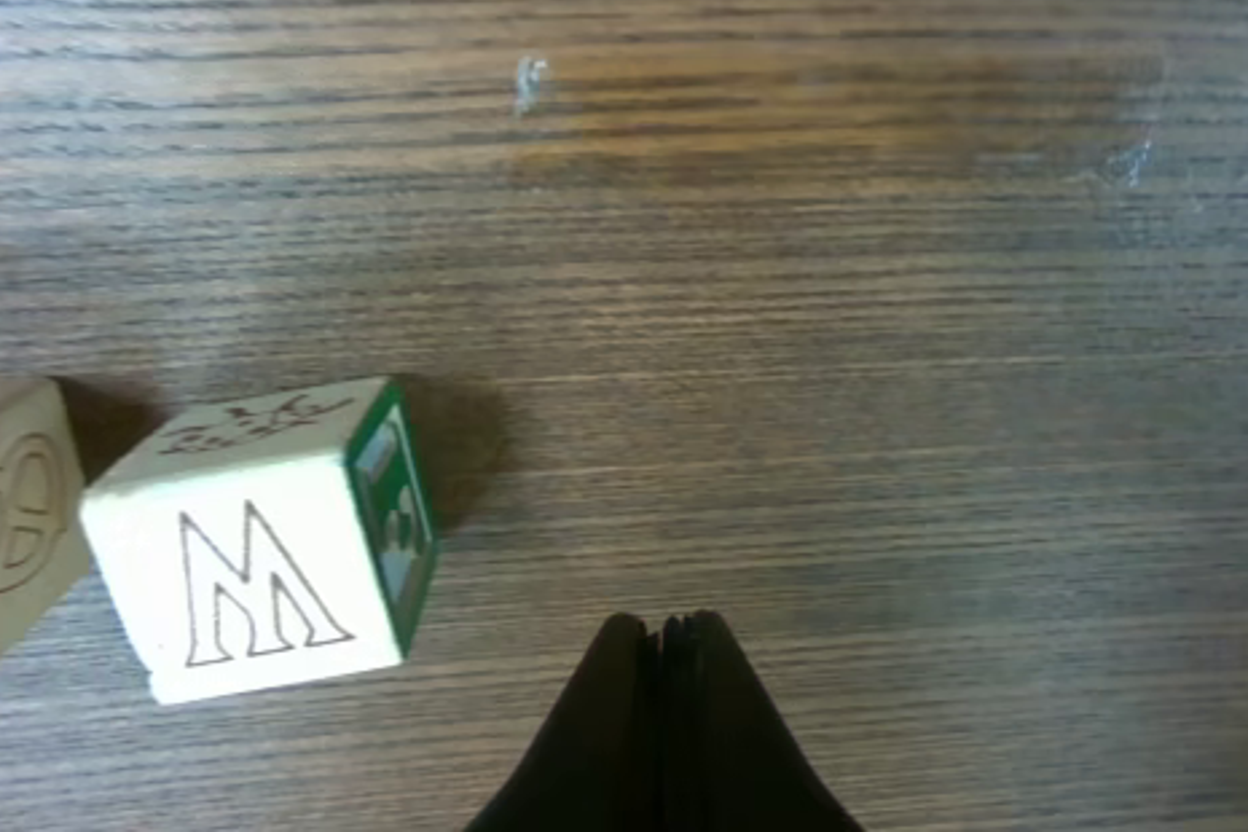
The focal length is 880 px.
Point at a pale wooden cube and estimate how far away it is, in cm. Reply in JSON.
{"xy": [258, 532], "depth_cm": 9.9}
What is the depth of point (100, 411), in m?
0.124
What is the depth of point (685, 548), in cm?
13.8
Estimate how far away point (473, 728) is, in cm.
14.5
